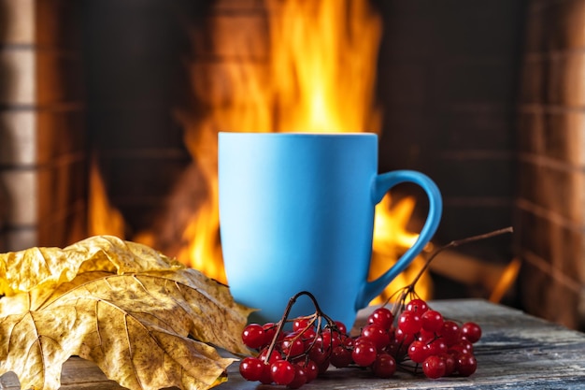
Estimate how far from the lens the mug rim is. (in centimetres) Roughly is fine. Roughly 62 cm
20 cm of clearance, enough for the blue ceramic mug? Yes or no? Yes
How far should the jaws open to grab the mug handle, in centimetres? Roughly is fine. Roughly 4 cm
How far is the mug handle from me, looking through this camera, in centimetres? Roughly is fine. Roughly 64 cm
What is the true length of the berry cluster at [363, 348], not its size in pixels, in centimetres? Roughly is fine. Roughly 12 cm
Need the mug rim's length. (in centimetres) Roughly is fine. Roughly 8 cm
